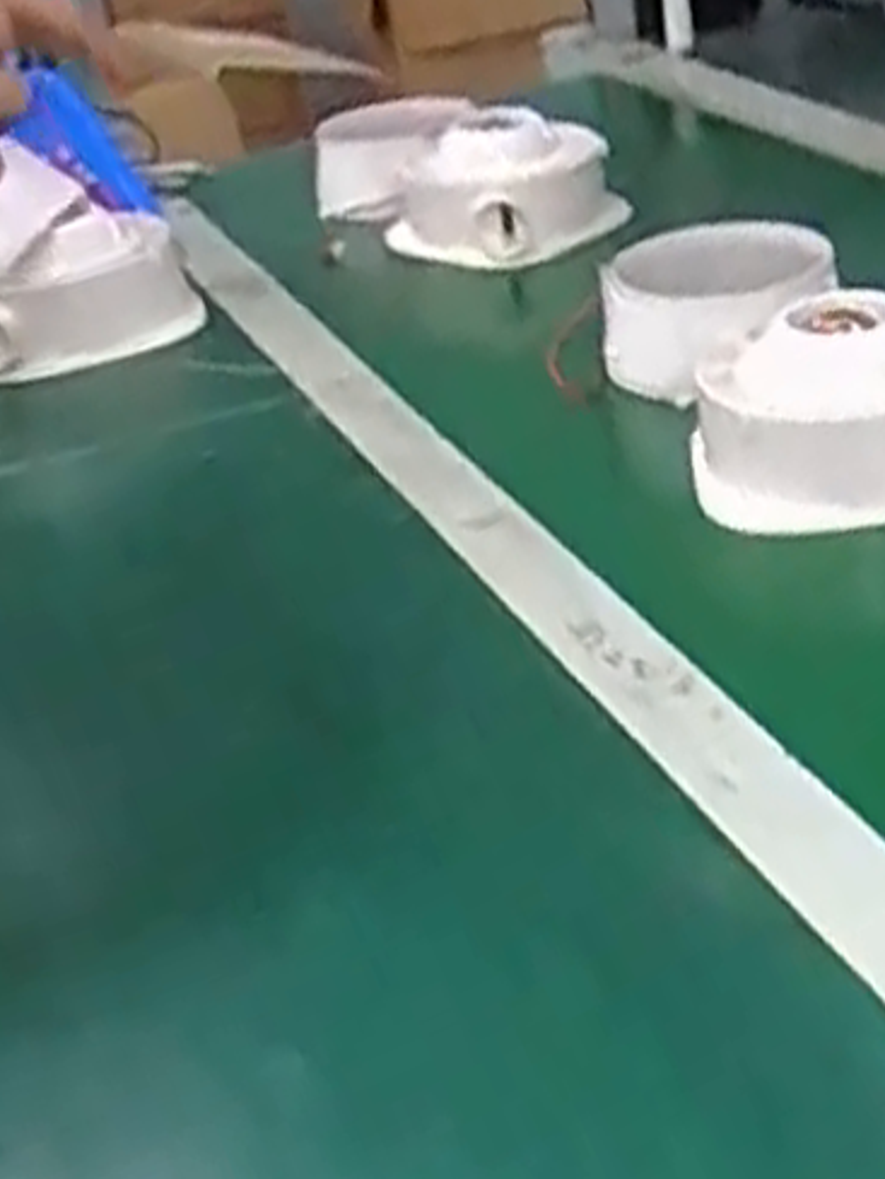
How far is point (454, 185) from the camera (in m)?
1.06
